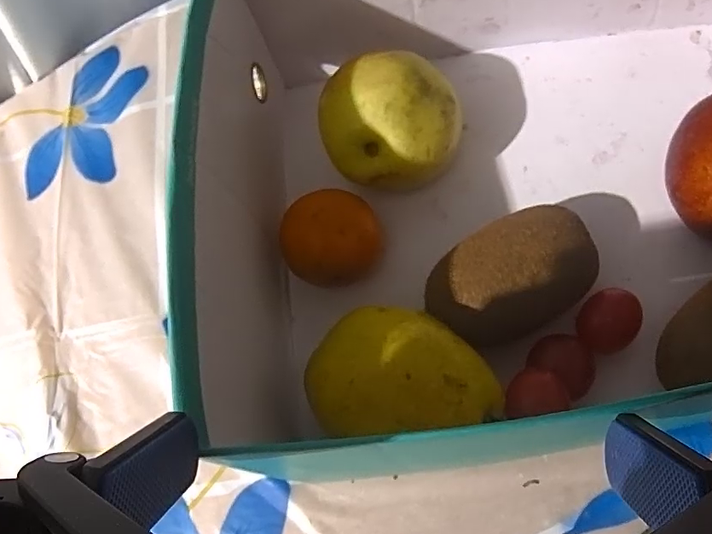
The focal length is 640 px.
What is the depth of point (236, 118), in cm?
24.6
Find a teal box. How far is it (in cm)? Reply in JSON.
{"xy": [584, 3], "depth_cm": 28.7}
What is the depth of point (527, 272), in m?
0.23
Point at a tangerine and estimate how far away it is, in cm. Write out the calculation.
Location: (328, 230)
Endpoints: (280, 237), (383, 237)
Size in pixels = 383 - 280 = 103 px
Physical size: about 4.2 cm
Depth = focal length * physical size / size in pixels = 640 * 4.2 / 103 = 26.1 cm
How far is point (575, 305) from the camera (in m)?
0.25
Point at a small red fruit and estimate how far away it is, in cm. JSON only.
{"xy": [536, 392], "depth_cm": 21.1}
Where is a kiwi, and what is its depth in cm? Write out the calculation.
Location: (518, 273)
Endpoints: (482, 228), (540, 326)
Size in pixels = sqrt((540 - 482)^2 + (326 - 228)^2) = 114 px
Physical size: about 4.3 cm
Depth = focal length * physical size / size in pixels = 640 * 4.3 / 114 = 24.1 cm
